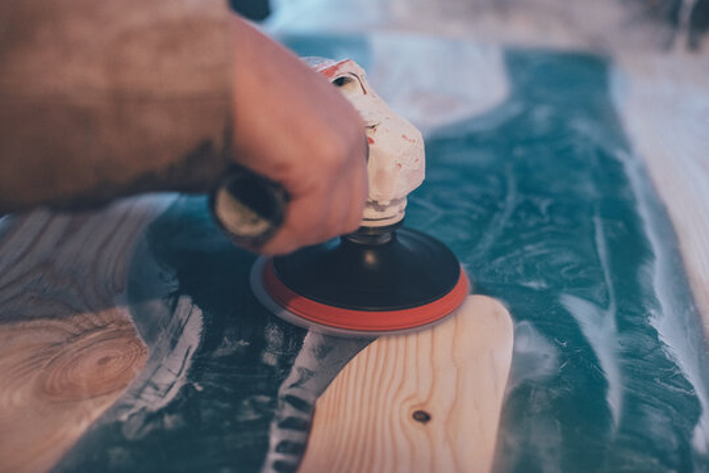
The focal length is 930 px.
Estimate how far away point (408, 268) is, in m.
0.568
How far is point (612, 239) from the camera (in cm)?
65.6
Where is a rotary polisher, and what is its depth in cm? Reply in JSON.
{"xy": [361, 258], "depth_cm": 56.4}
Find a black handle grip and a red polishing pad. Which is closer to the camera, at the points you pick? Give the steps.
Black handle grip: pixel (249, 206), depth ≈ 45.0 cm
Red polishing pad: pixel (357, 285), depth ≈ 55.3 cm
Compare the depths: 45.0 < 55.3
Answer: black handle grip
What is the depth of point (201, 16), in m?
0.404
